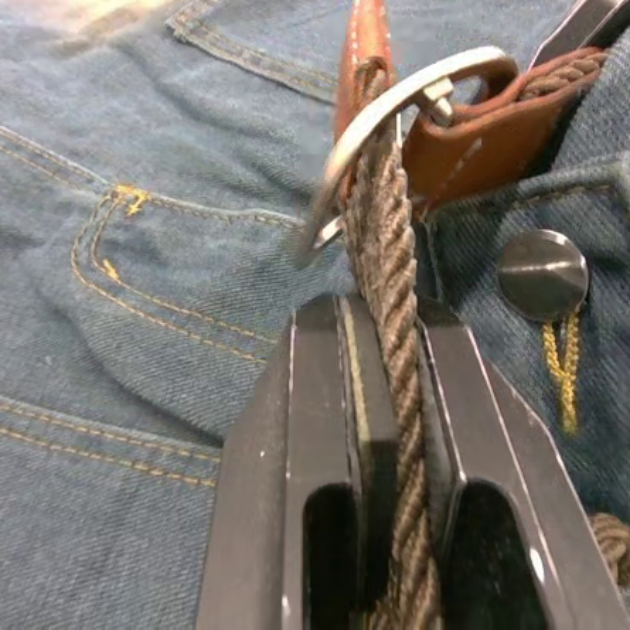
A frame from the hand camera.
### If this photo were rotated a quarter turn clockwise, would the buckle end up below or above the metal waistband button located at x=542, y=272?
above

### If a robot mixed up left and right and fetched what it thought was the left one of the buckle and the metal waistband button located at x=542, y=272 in this image, which would it bring, the metal waistband button located at x=542, y=272 or the buckle?
the metal waistband button

